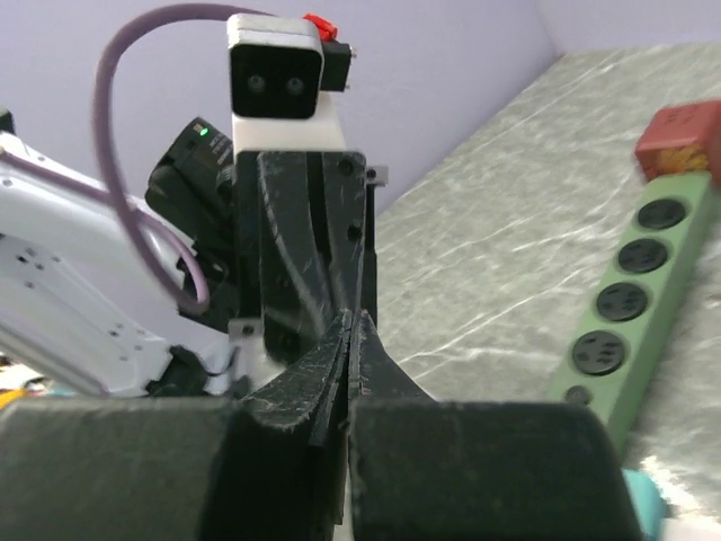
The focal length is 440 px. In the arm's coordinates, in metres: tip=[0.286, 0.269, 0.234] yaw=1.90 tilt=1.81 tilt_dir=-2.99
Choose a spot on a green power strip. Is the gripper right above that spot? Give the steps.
Green power strip: at (604, 372)
Going straight down, the gripper lands: below the image
Gap right in the image ≈ 0.059 m
Gap up in the image ≈ 0.087 m
Image right, in the arm's axes = (cos(yaw), sin(yaw)) = (cos(1.90), sin(1.90)) = (-0.323, 0.946)
Image up, in the arm's axes = (-sin(yaw), cos(yaw)) = (-0.946, -0.323)
Move = gap right * image right + gap up * image up = 0.059 * (-0.323, 0.946) + 0.087 * (-0.946, -0.323) = (-0.101, 0.028) m
New position = tip + move = (0.286, 0.269) + (-0.101, 0.028) = (0.185, 0.297) m
Length of the move = sqrt((-0.101)^2 + 0.028^2) = 0.105 m
Lined up (within 0.02 m)? 0.105 >= 0.02, so no
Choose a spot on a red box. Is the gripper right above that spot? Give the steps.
Red box: at (679, 141)
Going straight down, the gripper lands: below the image
Gap right in the image ≈ 0.197 m
Gap up in the image ≈ 0.234 m
Image right, in the arm's axes = (cos(yaw), sin(yaw)) = (cos(1.90), sin(1.90)) = (-0.323, 0.946)
Image up, in the arm's axes = (-sin(yaw), cos(yaw)) = (-0.946, -0.323)
Move = gap right * image right + gap up * image up = 0.197 * (-0.323, 0.946) + 0.234 * (-0.946, -0.323) = (-0.285, 0.111) m
New position = tip + move = (0.286, 0.269) + (-0.285, 0.111) = (0.001, 0.380) m
Length of the move = sqrt((-0.285)^2 + 0.111^2) = 0.306 m
Lined up (within 0.02 m)? 0.306 >= 0.02, so no
